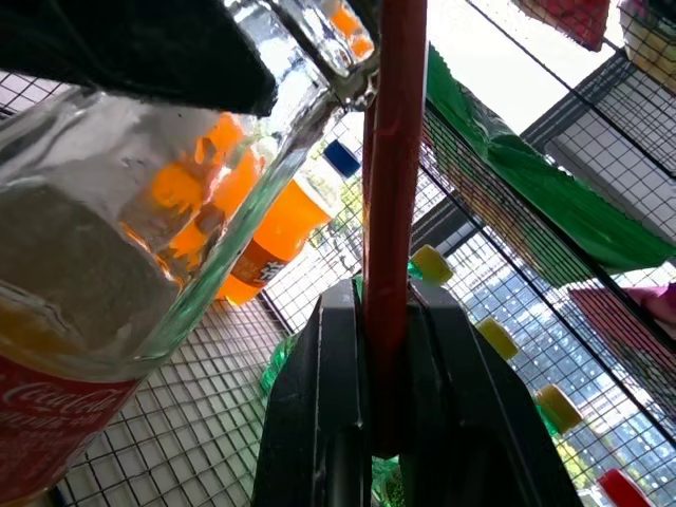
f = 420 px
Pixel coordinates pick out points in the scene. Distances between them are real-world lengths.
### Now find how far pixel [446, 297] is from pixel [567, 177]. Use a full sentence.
Taking depth into account, pixel [567, 177] and pixel [446, 297] are 0.125 m apart.

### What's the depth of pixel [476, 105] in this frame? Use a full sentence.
The distance between the lens and pixel [476, 105] is 0.206 m.

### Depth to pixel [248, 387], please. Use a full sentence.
From where the picture was taken, pixel [248, 387] is about 0.342 m away.

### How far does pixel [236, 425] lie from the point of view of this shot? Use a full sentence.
Seen from the camera, pixel [236, 425] lies at a depth of 0.292 m.

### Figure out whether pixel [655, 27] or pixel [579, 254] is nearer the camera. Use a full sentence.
Looking at pixel [579, 254] and pixel [655, 27], what sits nearer the lens is pixel [579, 254].

